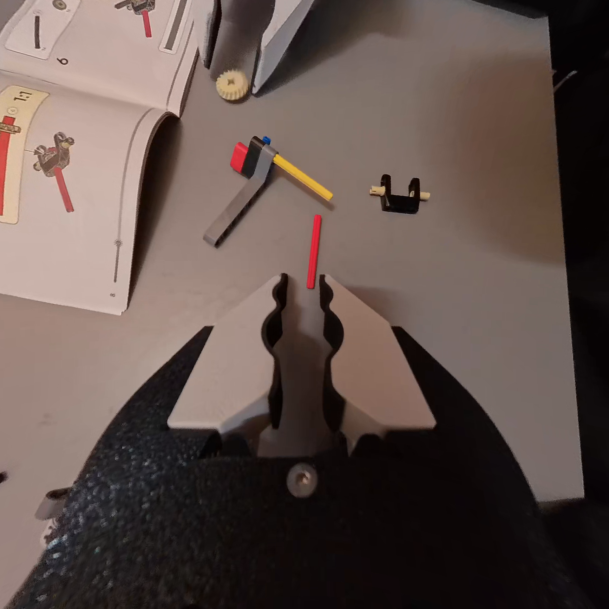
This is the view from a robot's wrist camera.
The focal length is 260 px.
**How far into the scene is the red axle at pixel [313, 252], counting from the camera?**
156 mm

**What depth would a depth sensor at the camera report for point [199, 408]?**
67 mm

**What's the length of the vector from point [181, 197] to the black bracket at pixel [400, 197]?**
137 mm

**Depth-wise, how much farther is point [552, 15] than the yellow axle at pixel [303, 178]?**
70 mm

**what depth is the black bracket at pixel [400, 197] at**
165 mm

